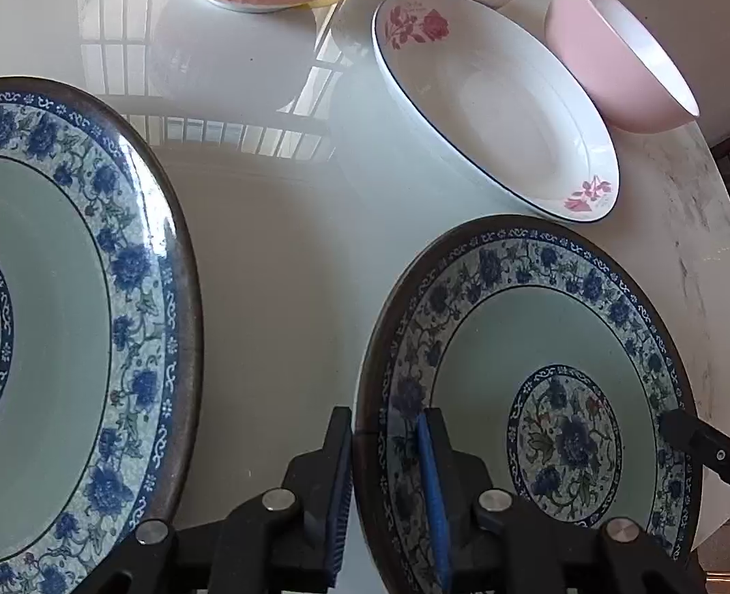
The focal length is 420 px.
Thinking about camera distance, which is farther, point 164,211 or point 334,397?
point 334,397

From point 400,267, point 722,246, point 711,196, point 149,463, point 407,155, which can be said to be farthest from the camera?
point 711,196

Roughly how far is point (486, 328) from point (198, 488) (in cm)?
12.0

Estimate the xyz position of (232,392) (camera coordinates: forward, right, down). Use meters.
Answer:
(0.128, -0.043, 0.031)

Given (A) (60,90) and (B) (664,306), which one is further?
(B) (664,306)

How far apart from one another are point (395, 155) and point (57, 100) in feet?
0.488

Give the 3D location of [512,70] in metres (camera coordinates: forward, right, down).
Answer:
(0.249, 0.101, -0.160)

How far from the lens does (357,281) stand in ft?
0.522

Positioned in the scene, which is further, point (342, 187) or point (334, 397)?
point (342, 187)

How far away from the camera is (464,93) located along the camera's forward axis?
0.227 meters

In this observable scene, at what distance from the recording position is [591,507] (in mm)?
152

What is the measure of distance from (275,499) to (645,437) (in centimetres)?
19.3

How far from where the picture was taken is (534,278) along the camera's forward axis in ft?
0.576

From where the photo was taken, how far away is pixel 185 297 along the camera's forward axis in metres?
0.111

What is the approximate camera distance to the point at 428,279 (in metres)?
0.139

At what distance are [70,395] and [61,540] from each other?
0.045 meters

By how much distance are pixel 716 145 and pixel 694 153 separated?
186.0cm

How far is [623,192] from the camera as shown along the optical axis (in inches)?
10.81

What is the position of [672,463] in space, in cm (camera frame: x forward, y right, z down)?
(16.1, 15.9, 8.6)

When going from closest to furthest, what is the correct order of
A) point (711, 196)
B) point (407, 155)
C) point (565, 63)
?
point (407, 155)
point (565, 63)
point (711, 196)

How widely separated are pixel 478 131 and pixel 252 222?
14.3 centimetres

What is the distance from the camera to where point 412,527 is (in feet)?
0.364

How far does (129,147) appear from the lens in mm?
117
